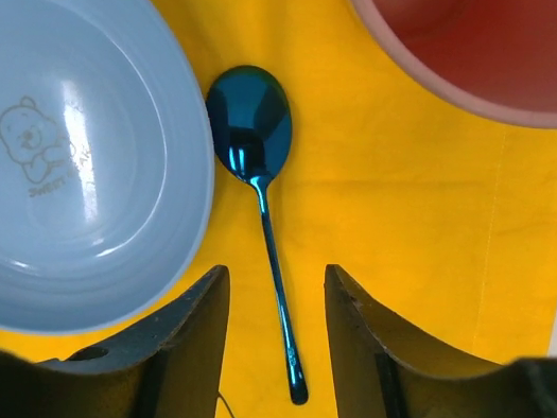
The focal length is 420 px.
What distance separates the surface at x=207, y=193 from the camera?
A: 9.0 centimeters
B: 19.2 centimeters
B
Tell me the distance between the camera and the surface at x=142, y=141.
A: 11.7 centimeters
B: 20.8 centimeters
B
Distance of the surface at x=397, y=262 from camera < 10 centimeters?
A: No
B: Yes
A
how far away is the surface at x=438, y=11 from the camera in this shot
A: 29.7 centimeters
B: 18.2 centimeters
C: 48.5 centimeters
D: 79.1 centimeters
B
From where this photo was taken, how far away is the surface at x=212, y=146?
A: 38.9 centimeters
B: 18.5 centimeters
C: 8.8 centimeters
B
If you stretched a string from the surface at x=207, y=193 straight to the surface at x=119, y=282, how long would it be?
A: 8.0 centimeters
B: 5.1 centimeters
A
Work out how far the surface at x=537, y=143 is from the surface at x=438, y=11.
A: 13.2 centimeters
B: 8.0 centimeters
B
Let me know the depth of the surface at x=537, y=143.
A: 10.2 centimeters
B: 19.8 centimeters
B
